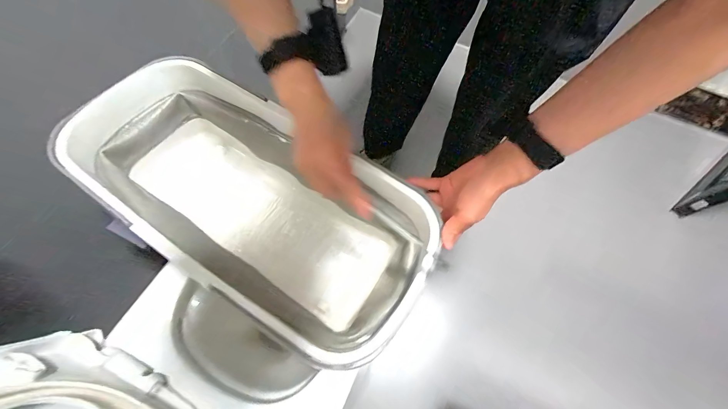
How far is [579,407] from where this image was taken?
1107 millimetres

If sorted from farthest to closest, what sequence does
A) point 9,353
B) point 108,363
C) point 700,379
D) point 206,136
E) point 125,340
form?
point 700,379
point 206,136
point 125,340
point 108,363
point 9,353

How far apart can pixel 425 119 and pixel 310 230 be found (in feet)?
1.98

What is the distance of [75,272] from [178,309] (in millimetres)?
212

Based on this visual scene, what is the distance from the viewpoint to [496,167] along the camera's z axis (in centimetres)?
35.0

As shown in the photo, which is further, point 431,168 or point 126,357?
point 431,168

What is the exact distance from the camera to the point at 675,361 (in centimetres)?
105.4

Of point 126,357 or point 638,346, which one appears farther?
point 638,346

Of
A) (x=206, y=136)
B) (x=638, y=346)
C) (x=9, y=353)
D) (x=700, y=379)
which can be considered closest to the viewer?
(x=9, y=353)

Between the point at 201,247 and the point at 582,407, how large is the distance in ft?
4.55

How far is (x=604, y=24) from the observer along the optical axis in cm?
42.2

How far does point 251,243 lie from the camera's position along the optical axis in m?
0.52

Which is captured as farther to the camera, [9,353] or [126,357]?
[126,357]

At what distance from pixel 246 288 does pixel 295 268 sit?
0.09 meters

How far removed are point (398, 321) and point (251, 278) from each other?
0.771 feet

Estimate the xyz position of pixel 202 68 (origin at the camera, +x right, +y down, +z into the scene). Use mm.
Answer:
(-262, -221, 496)

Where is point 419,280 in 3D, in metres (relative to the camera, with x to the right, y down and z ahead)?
(0.067, 0.091, 0.367)

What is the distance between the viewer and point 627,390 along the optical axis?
3.545 feet

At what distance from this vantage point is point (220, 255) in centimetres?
45.8

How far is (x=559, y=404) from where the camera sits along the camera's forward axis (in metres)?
1.14

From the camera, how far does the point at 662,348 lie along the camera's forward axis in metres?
1.10

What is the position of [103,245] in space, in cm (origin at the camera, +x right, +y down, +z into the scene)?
(-49.1, 7.6, 57.6)
